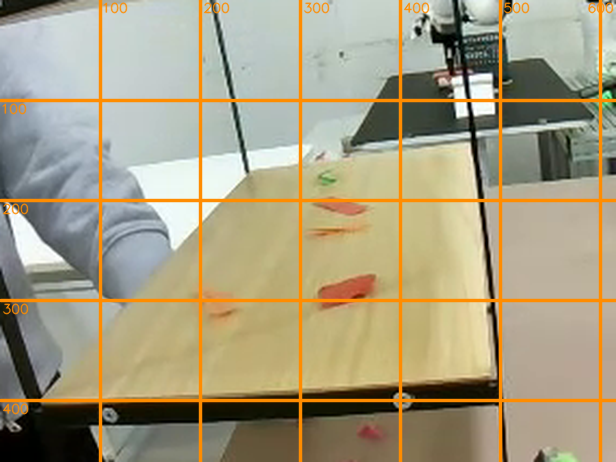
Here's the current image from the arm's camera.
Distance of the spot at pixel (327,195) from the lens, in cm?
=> 57.2 centimetres
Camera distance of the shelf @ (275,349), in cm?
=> 34.5 centimetres
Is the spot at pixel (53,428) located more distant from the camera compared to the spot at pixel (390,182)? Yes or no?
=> no
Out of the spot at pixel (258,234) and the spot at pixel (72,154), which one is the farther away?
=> the spot at pixel (72,154)
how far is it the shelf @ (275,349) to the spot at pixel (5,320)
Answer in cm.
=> 12.0 centimetres
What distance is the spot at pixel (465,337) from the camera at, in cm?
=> 32.5 centimetres
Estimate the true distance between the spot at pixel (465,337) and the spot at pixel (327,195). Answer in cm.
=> 26.2 centimetres
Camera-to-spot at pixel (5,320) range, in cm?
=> 32.1 centimetres
